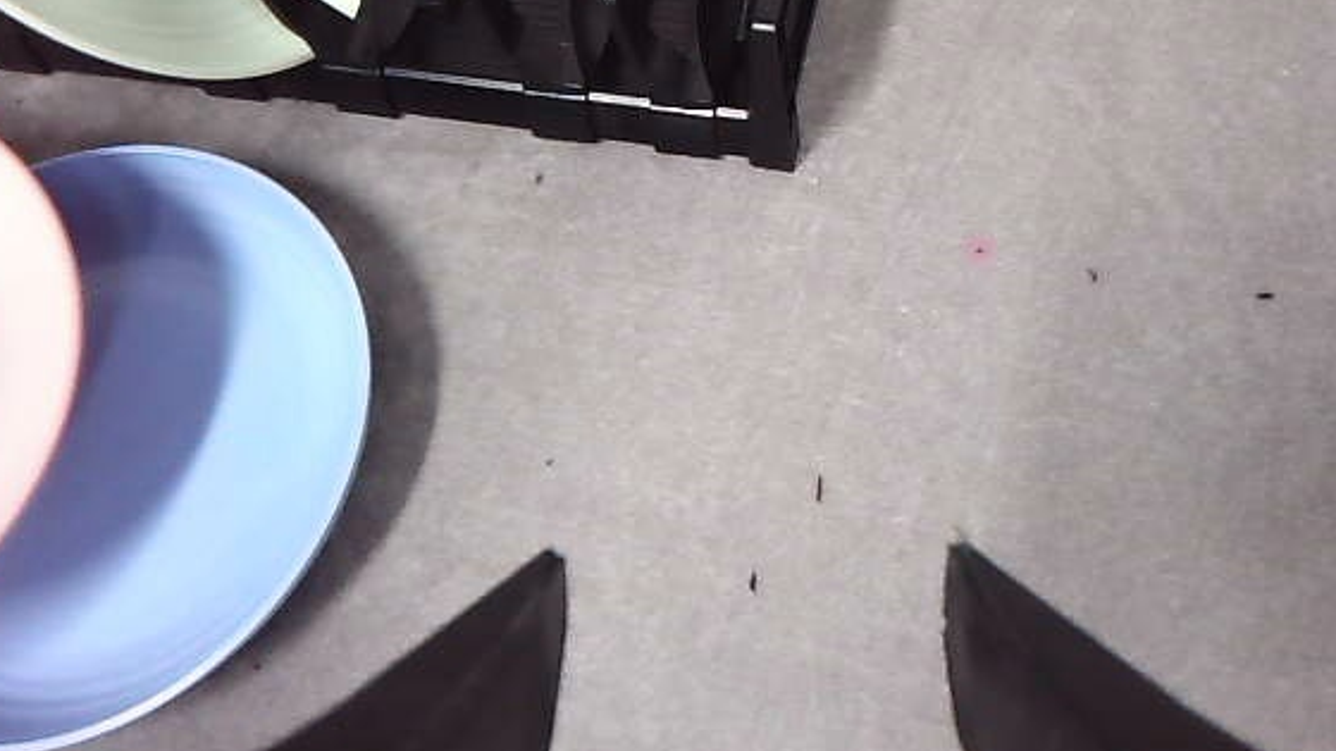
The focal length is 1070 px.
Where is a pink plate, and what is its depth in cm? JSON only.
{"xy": [22, 270], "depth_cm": 33.8}
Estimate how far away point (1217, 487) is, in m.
0.33
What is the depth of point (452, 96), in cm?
38.6
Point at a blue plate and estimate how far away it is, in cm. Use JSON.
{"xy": [187, 501], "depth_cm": 34.2}
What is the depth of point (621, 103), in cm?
37.0
